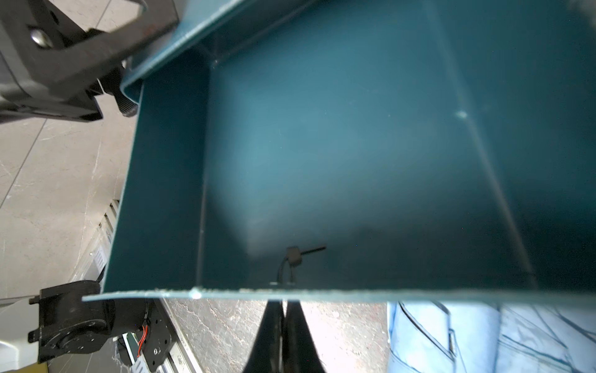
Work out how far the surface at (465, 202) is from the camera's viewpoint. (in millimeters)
Approximately 101 millimeters.
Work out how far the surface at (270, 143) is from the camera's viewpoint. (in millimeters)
Approximately 148 millimeters.
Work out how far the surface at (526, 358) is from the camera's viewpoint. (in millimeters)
Approximately 149 millimeters.
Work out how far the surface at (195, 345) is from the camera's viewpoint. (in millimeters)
Approximately 332 millimeters.
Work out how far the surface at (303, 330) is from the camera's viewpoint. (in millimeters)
Approximately 73 millimeters.
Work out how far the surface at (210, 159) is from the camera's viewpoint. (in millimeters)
Approximately 162 millimeters.
